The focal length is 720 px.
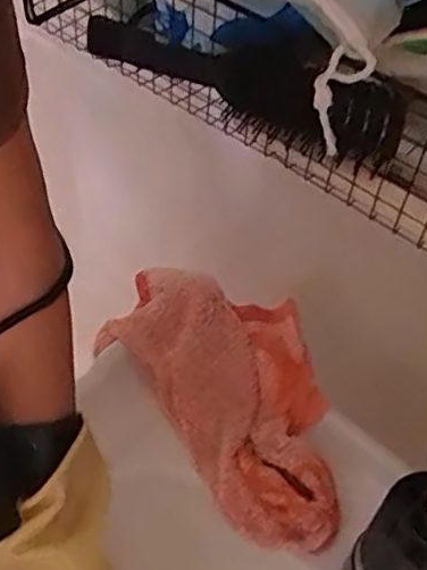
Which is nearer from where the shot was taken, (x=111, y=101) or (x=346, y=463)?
(x=346, y=463)

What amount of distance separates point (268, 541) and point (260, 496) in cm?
2.8

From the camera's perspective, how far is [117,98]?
63.4cm

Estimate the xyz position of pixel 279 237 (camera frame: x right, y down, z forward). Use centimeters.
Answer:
(5.5, -3.9, 59.7)

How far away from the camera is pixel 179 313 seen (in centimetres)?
52.5

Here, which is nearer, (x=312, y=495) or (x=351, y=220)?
(x=312, y=495)

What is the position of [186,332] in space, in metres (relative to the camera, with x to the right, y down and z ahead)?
(-0.019, 0.033, 0.513)

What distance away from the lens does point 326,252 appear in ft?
1.890

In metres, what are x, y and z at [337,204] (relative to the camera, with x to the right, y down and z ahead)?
(0.097, -0.063, 0.566)

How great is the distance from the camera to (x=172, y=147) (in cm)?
63.0

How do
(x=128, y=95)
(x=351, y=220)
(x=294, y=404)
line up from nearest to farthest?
(x=294, y=404)
(x=351, y=220)
(x=128, y=95)

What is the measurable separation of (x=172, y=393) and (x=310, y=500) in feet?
0.379

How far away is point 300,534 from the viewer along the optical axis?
450 millimetres

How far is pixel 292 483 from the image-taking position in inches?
17.98

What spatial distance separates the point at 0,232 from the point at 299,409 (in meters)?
0.242

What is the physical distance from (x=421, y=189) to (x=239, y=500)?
25.0cm

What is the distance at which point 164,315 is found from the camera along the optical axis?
527 millimetres

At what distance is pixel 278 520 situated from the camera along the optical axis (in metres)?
0.459

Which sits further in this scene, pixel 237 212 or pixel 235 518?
pixel 237 212

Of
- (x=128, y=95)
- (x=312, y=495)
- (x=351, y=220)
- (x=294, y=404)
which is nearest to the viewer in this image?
(x=312, y=495)

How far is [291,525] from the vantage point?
1.489 feet

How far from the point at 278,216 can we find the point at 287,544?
257 mm
